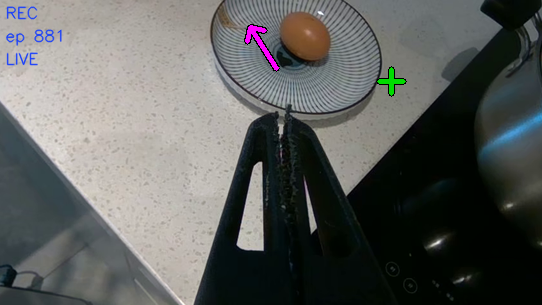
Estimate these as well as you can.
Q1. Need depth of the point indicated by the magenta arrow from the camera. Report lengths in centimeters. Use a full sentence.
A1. The distance between the lens and the point indicated by the magenta arrow is 45.9 cm.

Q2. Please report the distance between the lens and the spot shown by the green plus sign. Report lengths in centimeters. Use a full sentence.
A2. The spot shown by the green plus sign has a depth from the camera of 47.8 cm.

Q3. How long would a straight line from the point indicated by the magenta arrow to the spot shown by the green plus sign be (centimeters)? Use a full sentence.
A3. The point indicated by the magenta arrow and the spot shown by the green plus sign are 17.1 cm apart.

